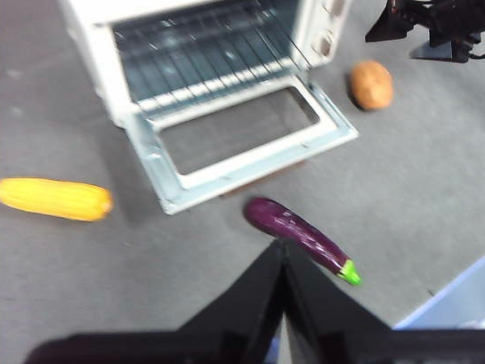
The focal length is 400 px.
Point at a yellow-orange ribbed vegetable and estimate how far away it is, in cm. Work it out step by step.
Pixel: (51, 199)
Edges: (51, 215), (55, 180)
Size in pixels = √((55 − 51)² + (215 − 180)²) = 35 px
Physical size ≈ 4.3 cm
Distance from the camera = focal length × physical size ÷ size in pixels = 400 × 4.3 ÷ 35 = 49.1 cm
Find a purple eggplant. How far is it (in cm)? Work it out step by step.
Pixel: (298, 235)
Edges: (246, 202), (354, 267)
Size in pixels = √((354 − 246)² + (267 − 202)²) = 126 px
Physical size ≈ 16.0 cm
Distance from the camera = focal length × physical size ÷ size in pixels = 400 × 16.0 ÷ 126 = 50.8 cm
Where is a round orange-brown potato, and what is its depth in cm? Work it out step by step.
Pixel: (371, 85)
Edges: (368, 61), (374, 109)
Size in pixels = √((374 − 368)² + (109 − 61)²) = 48 px
Physical size ≈ 8.1 cm
Distance from the camera = focal length × physical size ÷ size in pixels = 400 × 8.1 ÷ 48 = 67.5 cm
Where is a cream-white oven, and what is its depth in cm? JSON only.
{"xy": [205, 36], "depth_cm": 66.4}
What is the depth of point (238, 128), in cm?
62.1
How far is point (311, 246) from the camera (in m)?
0.49
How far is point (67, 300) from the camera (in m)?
0.46
